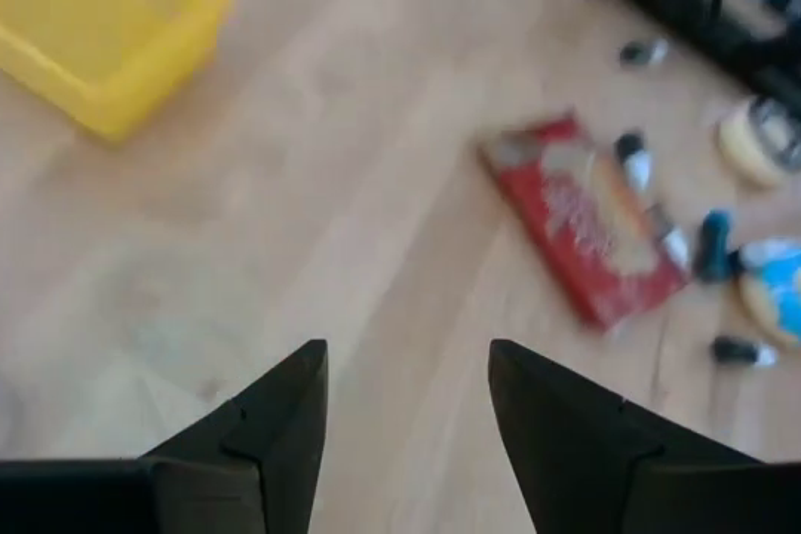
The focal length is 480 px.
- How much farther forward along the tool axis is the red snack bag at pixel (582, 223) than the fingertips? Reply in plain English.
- Along the tool axis, the red snack bag at pixel (582, 223) sits beyond the tool tip by 22.6 centimetres.
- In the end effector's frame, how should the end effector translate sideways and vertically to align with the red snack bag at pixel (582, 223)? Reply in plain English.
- The in-plane displacement from the gripper axis to the red snack bag at pixel (582, 223) amounts to 14.0 centimetres right and 2.5 centimetres down.
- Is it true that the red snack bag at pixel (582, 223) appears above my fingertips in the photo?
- Yes.
